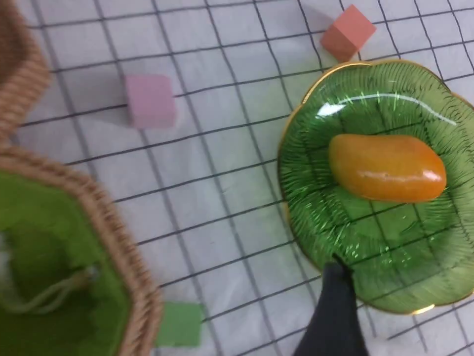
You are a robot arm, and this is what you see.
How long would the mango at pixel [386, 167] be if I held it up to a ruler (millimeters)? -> 106 mm
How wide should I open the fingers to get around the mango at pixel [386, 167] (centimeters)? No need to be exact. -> 6 cm
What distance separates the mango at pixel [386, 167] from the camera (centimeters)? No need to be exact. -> 39 cm
